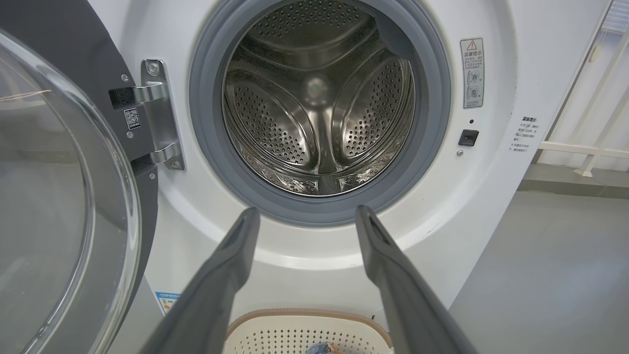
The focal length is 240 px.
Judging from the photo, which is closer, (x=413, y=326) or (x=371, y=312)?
(x=413, y=326)

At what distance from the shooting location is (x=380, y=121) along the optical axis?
0.592 metres

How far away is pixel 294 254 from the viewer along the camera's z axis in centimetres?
42.1

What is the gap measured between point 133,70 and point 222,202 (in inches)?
7.86

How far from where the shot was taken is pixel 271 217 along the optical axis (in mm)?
384

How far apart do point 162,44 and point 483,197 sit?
0.454 metres

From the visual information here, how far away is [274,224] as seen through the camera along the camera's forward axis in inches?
15.45

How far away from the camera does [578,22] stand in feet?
0.794

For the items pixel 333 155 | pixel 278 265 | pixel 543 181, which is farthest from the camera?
pixel 543 181

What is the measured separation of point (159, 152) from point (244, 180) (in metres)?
0.113

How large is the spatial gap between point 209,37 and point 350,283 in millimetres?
426

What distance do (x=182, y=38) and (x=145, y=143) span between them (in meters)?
0.123

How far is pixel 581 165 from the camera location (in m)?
1.169

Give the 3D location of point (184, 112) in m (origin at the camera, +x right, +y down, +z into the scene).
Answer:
(-0.158, -0.073, 0.296)

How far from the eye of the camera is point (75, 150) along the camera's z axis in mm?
187

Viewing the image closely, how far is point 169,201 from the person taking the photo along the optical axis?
13.62 inches

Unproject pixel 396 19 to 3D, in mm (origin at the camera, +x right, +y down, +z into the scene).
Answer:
(87, -161, 252)

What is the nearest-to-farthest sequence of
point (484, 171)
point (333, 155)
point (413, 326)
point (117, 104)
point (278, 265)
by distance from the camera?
point (413, 326) < point (117, 104) < point (484, 171) < point (278, 265) < point (333, 155)

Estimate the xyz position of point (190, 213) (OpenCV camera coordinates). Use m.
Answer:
(-0.184, 0.062, 0.365)

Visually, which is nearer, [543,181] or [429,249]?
[429,249]

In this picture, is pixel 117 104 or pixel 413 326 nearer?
pixel 413 326

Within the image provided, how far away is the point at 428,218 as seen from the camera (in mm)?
382

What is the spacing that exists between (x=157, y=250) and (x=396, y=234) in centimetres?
39.1
